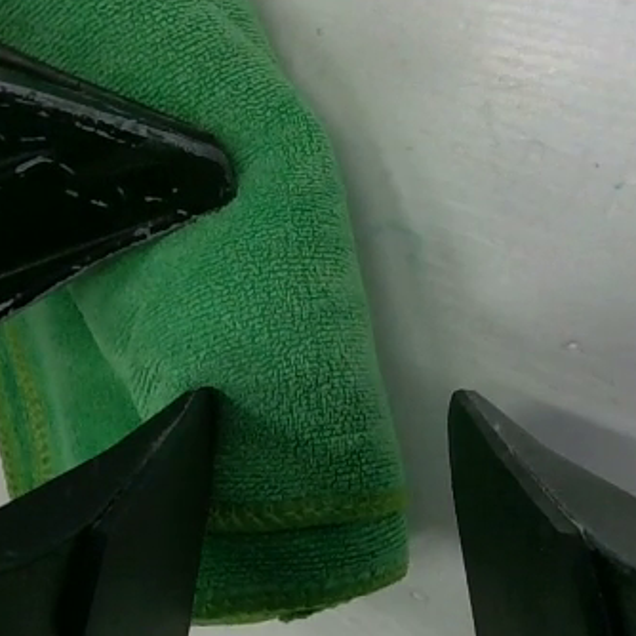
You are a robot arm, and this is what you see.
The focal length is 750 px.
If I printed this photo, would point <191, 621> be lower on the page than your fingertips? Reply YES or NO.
YES

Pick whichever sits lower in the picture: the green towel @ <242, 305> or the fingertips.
the fingertips

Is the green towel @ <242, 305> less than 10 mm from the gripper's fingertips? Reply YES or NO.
NO

